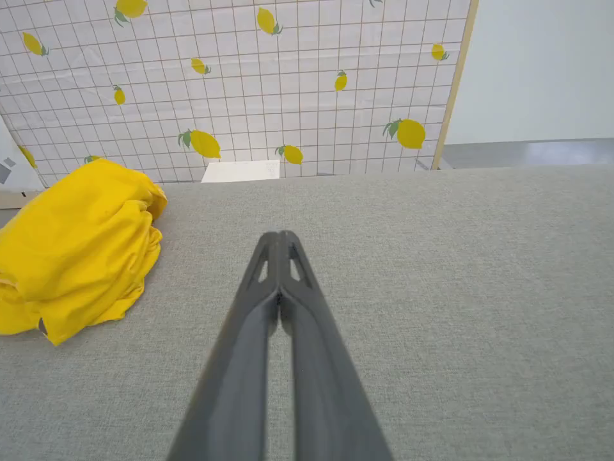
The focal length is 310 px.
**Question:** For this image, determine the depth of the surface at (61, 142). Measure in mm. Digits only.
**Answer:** 822

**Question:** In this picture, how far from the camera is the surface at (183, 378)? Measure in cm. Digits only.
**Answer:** 20.7

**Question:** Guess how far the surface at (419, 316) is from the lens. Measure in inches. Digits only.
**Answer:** 9.6

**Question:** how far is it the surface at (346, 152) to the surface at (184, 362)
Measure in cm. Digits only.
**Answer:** 79.4

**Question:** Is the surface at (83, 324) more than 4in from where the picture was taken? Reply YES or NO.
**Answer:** YES

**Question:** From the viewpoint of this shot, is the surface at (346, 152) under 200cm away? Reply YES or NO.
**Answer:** YES

